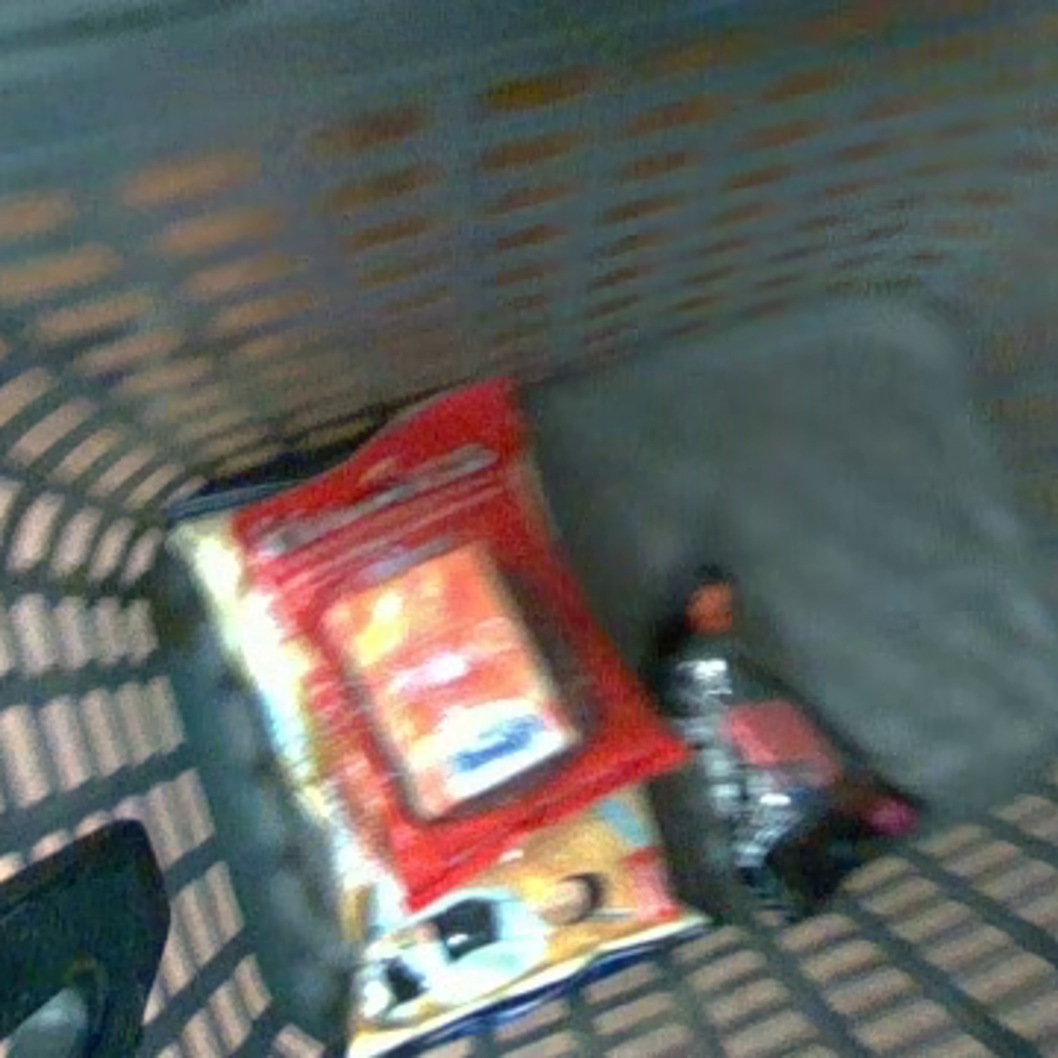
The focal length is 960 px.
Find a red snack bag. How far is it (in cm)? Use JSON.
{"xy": [492, 724], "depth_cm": 33.4}
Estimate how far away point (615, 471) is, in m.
0.398
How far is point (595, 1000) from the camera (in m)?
0.341
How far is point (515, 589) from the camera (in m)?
0.349
